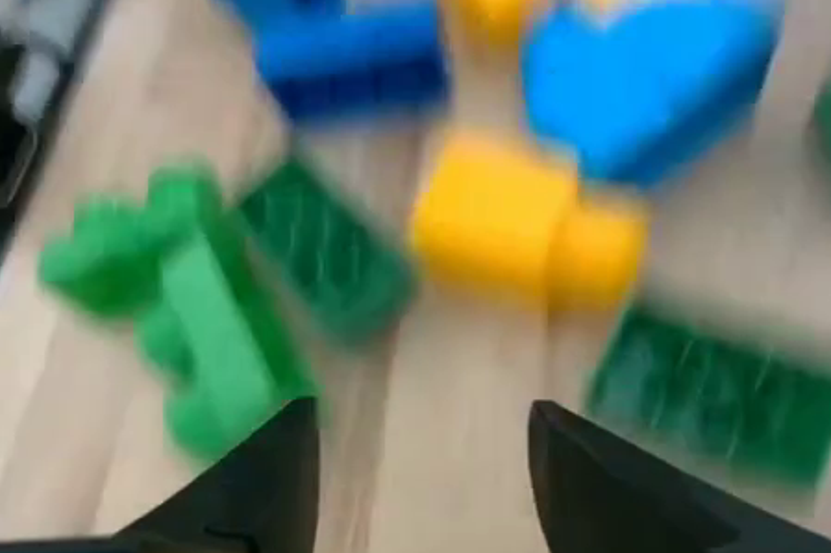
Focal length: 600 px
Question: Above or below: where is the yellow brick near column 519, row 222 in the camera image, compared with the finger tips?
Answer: above

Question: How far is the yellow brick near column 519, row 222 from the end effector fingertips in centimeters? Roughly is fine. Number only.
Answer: 6

